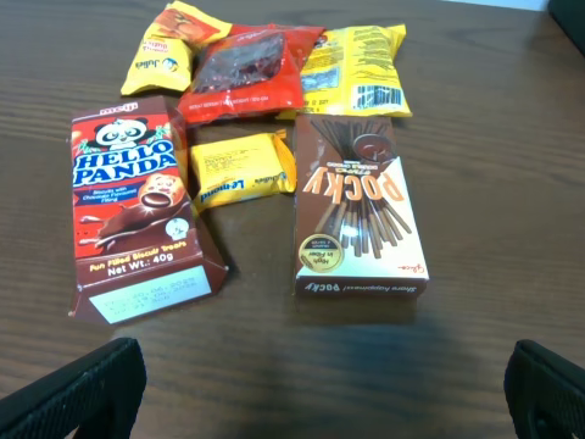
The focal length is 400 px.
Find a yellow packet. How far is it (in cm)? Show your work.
Pixel: (244, 165)
Endpoints: (198, 178), (293, 160)
Size in the image = √((293 - 198)² + (178 - 160)²) = 97 px
True size ≈ 6.4 cm
Depth = focal length · true size / size in the image = 400 · 6.4 / 97 = 26.4 cm
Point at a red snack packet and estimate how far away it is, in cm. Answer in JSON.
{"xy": [248, 77], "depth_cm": 31.5}
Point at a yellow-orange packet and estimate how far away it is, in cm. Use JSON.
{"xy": [182, 26], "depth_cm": 36.7}
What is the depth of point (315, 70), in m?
0.350
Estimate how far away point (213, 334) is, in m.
0.217
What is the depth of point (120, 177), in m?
0.219
